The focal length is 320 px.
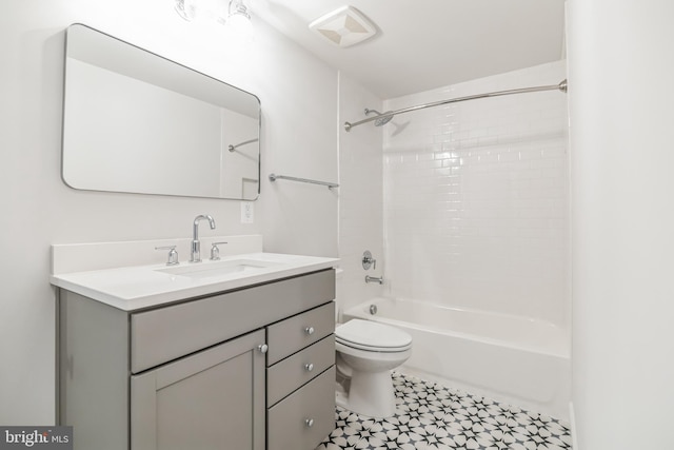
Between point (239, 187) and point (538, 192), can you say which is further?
point (538, 192)

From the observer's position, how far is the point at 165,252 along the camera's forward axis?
56.6 inches

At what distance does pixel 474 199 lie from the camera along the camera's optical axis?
273cm

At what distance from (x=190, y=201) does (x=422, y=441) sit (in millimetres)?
1659

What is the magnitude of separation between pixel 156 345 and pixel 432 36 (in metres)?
2.23

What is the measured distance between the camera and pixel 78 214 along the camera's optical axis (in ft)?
3.92

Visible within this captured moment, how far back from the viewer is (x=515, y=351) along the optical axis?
1.93 m

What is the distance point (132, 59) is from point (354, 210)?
71.6 inches

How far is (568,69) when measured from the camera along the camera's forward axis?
186cm

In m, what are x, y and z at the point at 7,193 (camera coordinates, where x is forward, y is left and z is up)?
(1.04, 1.06, 0.10)

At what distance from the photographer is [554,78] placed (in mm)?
2408

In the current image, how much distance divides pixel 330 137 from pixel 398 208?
3.40 ft

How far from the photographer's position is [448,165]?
112 inches

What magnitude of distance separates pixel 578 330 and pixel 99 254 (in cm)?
200

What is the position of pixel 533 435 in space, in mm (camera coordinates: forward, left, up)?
(1666, -1019, -1093)

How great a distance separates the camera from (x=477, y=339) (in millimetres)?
2057

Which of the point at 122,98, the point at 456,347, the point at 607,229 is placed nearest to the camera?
the point at 607,229

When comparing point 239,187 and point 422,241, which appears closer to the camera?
point 239,187

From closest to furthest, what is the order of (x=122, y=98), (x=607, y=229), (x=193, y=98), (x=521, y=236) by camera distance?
(x=607, y=229)
(x=122, y=98)
(x=193, y=98)
(x=521, y=236)

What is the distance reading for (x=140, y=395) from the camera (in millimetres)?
840

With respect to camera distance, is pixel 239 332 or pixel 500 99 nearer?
pixel 239 332

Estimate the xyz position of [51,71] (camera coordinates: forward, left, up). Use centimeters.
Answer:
(113, 101, 54)

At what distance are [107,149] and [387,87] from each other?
2.30m
